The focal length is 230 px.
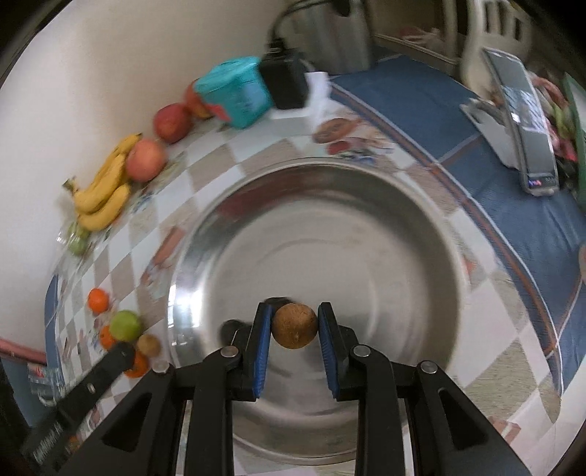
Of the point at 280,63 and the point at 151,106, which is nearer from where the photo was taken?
the point at 280,63

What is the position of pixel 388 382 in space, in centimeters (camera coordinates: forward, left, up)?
(6.1, -3.2, -4.4)

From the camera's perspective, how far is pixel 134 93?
27.0 centimetres

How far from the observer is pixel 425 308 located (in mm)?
137

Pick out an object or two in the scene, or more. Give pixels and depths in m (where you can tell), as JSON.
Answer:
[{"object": "brown round fruit", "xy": [294, 326], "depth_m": 0.112}, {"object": "bowl", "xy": [366, 227], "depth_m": 0.175}, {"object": "dark fruit", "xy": [233, 326]}]

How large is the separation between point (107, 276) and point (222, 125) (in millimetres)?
307

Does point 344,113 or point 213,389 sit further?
point 344,113

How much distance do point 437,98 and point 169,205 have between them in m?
0.395

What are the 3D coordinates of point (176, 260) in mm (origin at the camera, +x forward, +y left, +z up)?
(188, 106, -8)

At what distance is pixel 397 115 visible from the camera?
0.683ft

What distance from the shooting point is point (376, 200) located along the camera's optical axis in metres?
0.165

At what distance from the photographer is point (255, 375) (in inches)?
2.79

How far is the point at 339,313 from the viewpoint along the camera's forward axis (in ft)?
0.533

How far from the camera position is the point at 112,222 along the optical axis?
0.322m

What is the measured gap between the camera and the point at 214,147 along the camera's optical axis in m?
0.281

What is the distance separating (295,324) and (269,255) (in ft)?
0.311

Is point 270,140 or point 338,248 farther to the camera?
point 270,140

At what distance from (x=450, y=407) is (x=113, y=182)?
467mm
